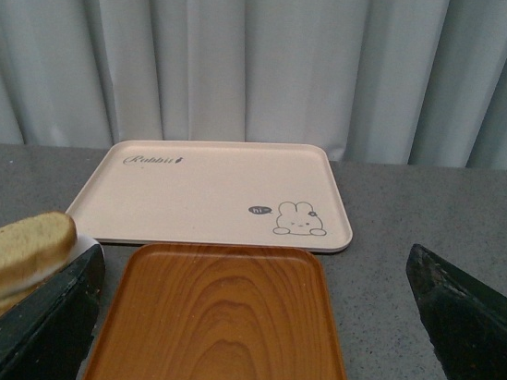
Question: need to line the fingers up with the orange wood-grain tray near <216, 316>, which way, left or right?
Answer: left

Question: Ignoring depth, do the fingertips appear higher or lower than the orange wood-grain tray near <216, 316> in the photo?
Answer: higher

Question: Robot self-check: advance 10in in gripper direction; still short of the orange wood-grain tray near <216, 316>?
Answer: no

